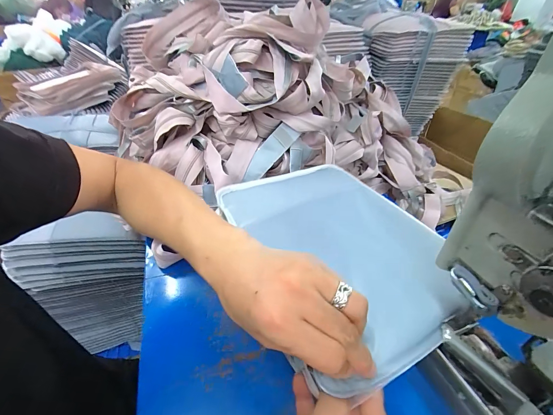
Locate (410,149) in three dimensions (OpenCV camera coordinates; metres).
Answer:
(0.328, -0.142, 0.644)

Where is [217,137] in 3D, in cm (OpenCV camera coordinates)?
(-11.3, -13.3, 49.9)

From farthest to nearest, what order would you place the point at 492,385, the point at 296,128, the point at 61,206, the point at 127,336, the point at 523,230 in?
the point at 127,336 > the point at 296,128 > the point at 61,206 > the point at 492,385 > the point at 523,230

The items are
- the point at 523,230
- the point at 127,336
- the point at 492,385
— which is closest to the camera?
the point at 523,230

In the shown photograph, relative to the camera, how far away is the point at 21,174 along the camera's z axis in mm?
238

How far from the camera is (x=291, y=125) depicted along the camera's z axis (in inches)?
18.59

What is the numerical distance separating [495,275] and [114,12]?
2798 millimetres

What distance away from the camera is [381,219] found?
12.85 inches

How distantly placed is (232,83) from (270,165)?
14.8 centimetres

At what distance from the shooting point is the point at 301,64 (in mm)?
506

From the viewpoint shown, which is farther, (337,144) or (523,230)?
(337,144)

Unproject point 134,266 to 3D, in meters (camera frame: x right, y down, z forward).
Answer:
(-0.352, 0.147, 0.650)

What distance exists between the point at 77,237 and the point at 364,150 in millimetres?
656

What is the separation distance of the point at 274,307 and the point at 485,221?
0.485 feet

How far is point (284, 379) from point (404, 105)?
0.851 m

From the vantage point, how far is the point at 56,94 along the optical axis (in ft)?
3.034

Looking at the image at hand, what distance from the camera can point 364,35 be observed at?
72.8cm

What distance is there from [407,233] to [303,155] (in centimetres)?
26.4

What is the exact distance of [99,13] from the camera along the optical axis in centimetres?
194.8

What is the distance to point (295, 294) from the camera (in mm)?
183

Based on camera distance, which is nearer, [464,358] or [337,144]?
[464,358]

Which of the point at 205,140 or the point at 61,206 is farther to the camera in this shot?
the point at 205,140

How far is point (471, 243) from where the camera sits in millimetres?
181
